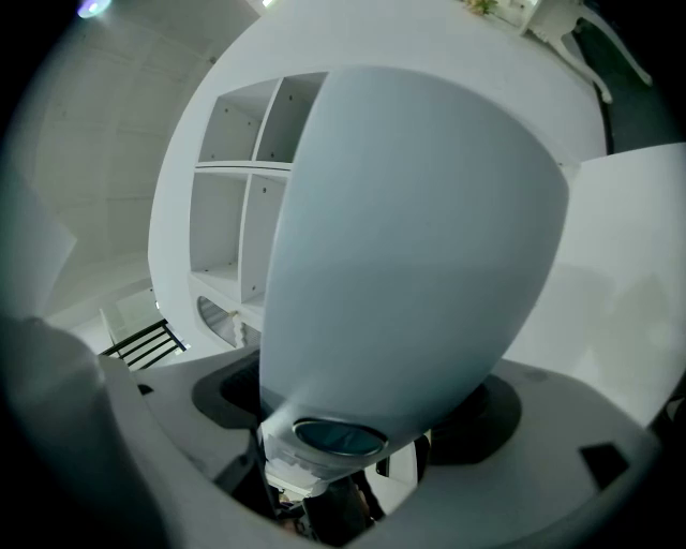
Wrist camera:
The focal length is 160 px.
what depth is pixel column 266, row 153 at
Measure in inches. 14.2
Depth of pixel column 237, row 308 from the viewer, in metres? 0.468
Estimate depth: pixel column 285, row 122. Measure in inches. 14.2
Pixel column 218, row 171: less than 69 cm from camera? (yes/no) yes
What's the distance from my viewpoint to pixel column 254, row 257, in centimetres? 47.8
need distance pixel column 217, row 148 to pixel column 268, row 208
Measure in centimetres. 36.7
